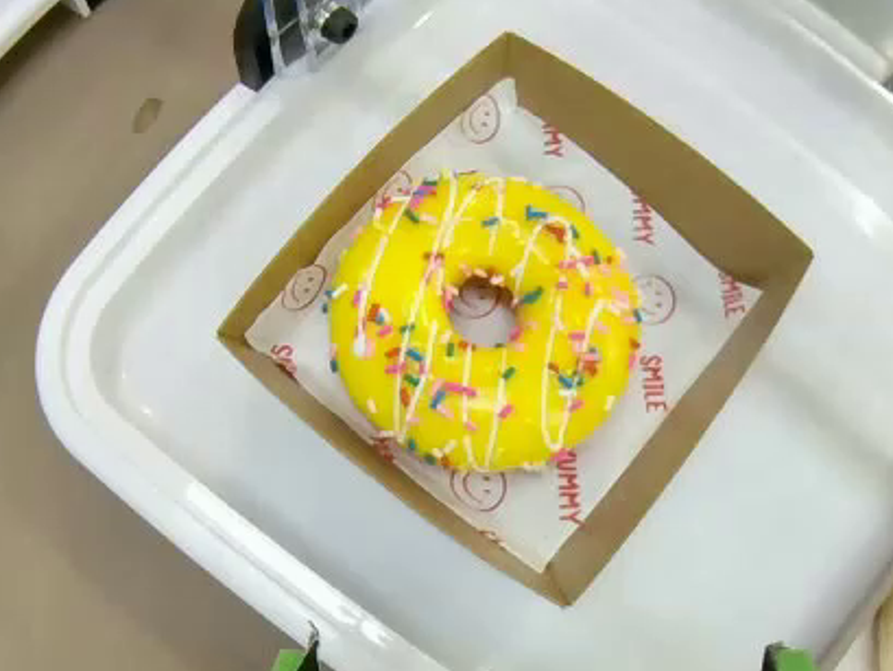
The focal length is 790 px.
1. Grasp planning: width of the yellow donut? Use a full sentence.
The true width of the yellow donut is 0.088 m.
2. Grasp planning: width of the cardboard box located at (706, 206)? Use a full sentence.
The true width of the cardboard box located at (706, 206) is 0.133 m.
